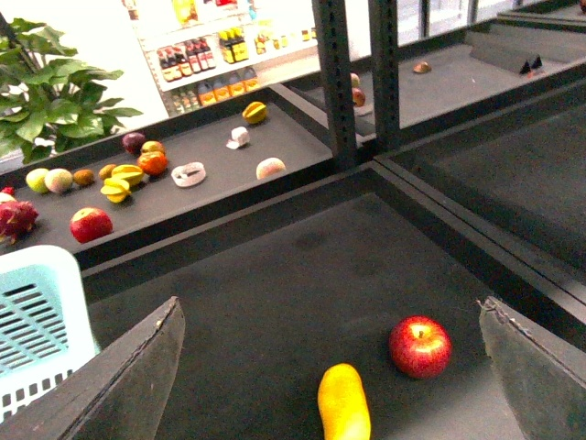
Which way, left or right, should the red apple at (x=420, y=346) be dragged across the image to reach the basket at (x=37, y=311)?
left
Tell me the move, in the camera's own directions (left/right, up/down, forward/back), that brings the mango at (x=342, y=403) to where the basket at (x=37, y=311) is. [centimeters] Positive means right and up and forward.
(-34.3, 12.5, -4.8)
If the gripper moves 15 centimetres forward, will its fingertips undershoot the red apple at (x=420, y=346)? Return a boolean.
true
